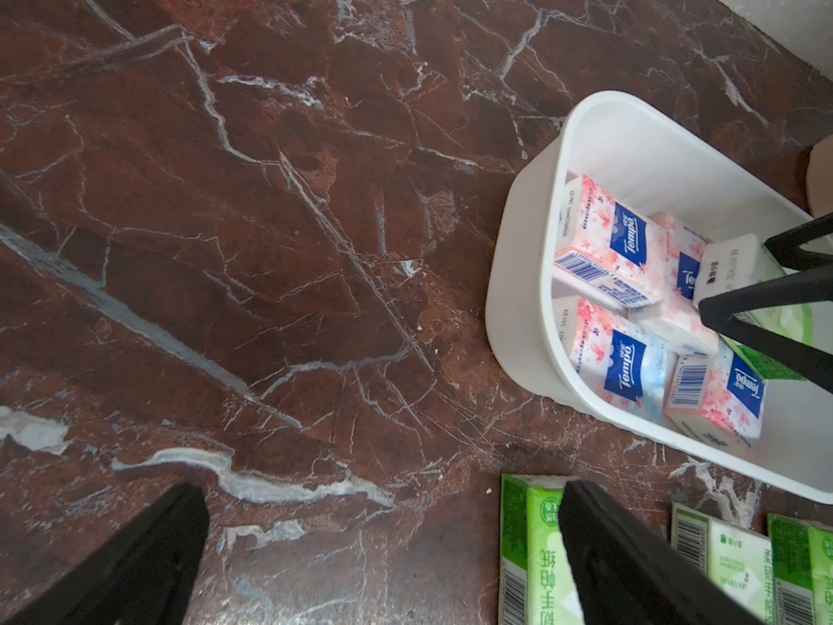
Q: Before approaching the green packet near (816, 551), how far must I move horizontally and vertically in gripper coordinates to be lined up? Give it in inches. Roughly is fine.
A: The gripper should go 11 in to the right and 7 in down.
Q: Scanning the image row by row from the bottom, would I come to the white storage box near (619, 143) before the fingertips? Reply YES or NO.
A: NO.
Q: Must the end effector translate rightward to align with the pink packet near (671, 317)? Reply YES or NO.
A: YES
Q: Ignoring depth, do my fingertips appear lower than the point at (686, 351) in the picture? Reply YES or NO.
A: YES.
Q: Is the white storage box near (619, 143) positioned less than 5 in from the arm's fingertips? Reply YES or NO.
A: NO
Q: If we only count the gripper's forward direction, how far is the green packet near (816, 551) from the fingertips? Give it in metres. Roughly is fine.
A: 0.08 m more.
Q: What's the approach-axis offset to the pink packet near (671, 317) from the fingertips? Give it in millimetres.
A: Roughly 138 mm ahead of the tips.
